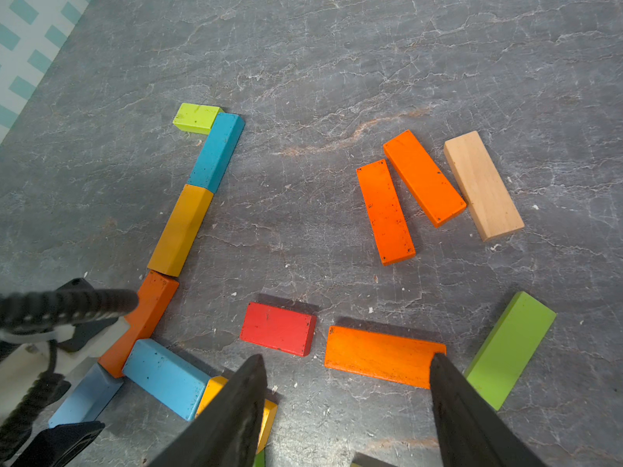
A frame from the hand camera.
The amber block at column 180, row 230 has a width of 32 mm.
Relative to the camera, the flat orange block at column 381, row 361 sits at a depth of 197 mm.
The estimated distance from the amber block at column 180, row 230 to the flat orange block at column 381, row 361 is 235 mm.
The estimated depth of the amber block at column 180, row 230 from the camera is 275 mm.
